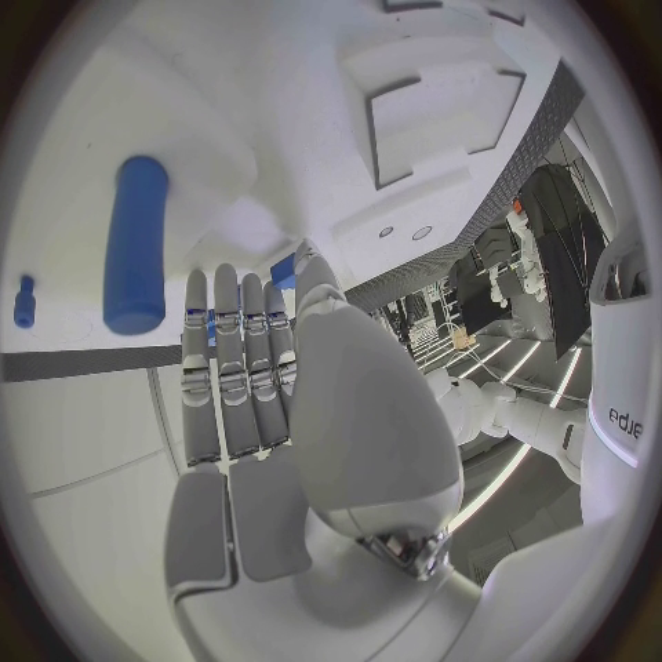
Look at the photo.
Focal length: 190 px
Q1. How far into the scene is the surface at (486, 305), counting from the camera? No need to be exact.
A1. 86 in

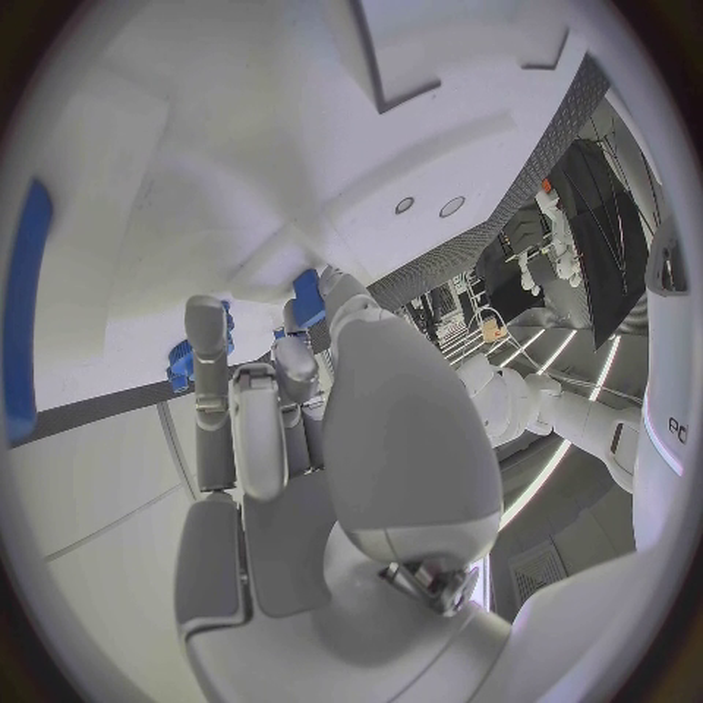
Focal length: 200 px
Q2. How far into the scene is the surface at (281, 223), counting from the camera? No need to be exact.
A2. 3 in

